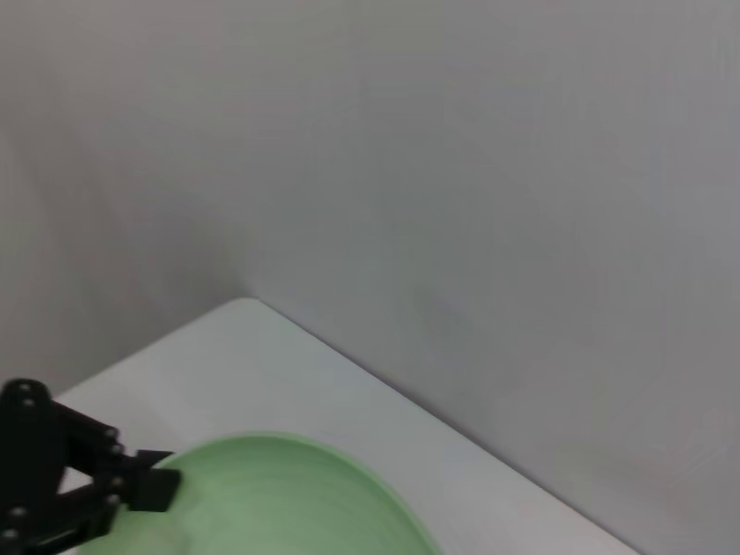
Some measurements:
range to the surface at (39, 370):
57.5 inches
the surface at (565, 278) z distance from camera:
16.4 inches
depth order the surface at (5, 106) vs the surface at (330, 421) - farther:
the surface at (5, 106)
distance camera to the surface at (653, 97):
12.6 inches
the surface at (424, 78) to the surface at (653, 97) dist:
5.7 inches
the surface at (424, 78) depth estimate:
16.6 inches
